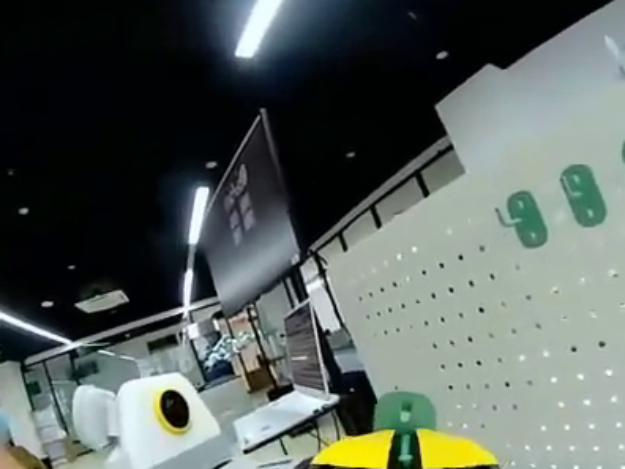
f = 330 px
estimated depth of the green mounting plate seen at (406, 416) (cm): 10.9
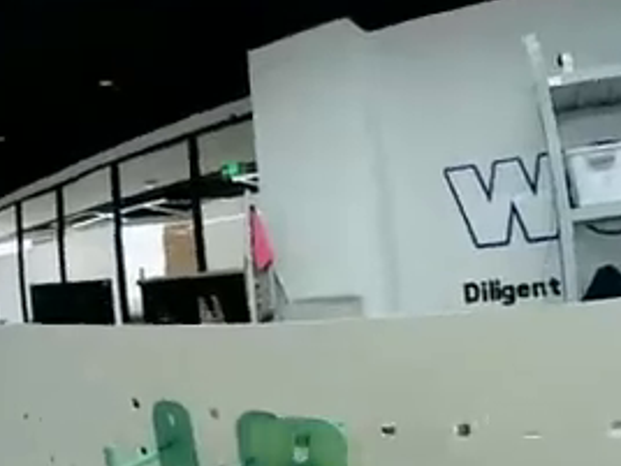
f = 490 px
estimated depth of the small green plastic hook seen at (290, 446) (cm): 12.2
